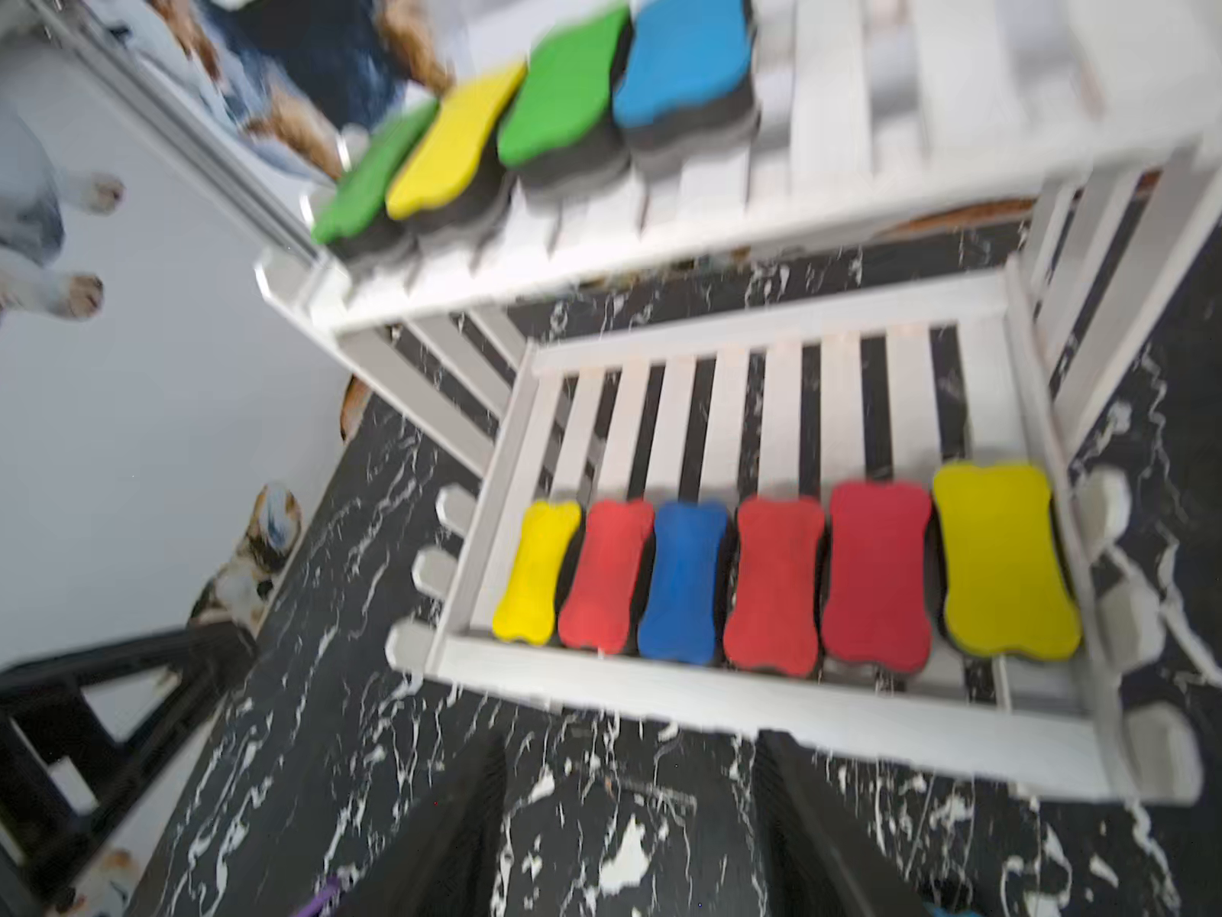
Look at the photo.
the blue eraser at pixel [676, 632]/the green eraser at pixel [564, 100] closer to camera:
the green eraser
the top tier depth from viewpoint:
128 mm
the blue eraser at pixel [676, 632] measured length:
66 mm
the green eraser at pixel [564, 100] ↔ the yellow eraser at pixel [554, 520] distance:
177 mm
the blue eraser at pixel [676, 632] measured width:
31 mm
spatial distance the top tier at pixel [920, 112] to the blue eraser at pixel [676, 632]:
183 mm
